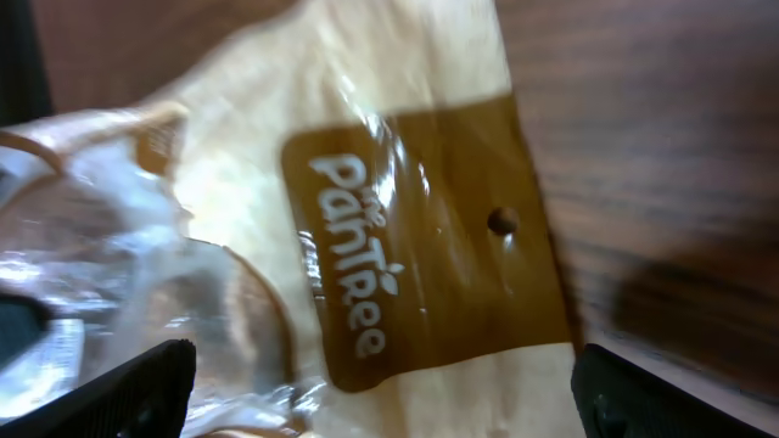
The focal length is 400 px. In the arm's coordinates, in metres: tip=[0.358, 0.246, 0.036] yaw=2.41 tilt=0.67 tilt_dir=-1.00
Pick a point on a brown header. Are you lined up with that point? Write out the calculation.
Brown header: pixel (408, 257)
Where the gripper would land if lowered straight down: (449, 312)
Error right in the image ≈ -0.014 m
Error up in the image ≈ 0.016 m
Image right, in the arm's axes = (cos(yaw), sin(yaw)) = (cos(2.41), sin(2.41)) = (-0.744, 0.668)
Image up, in the arm's axes = (-sin(yaw), cos(yaw)) = (-0.668, -0.744)
Move = error right × image right + error up × image up = -0.014 × (-0.744, 0.668) + 0.016 × (-0.668, -0.744) = (0.000, -0.021) m
Goal = tip + move = (0.358, 0.246) + (0.000, -0.021) = (0.358, 0.225) m
Length of the move = √(0.000² + (-0.021)²) = 0.021 m
Lined up (within 0.02 m)? 0.021 ≥ 0.02, so no
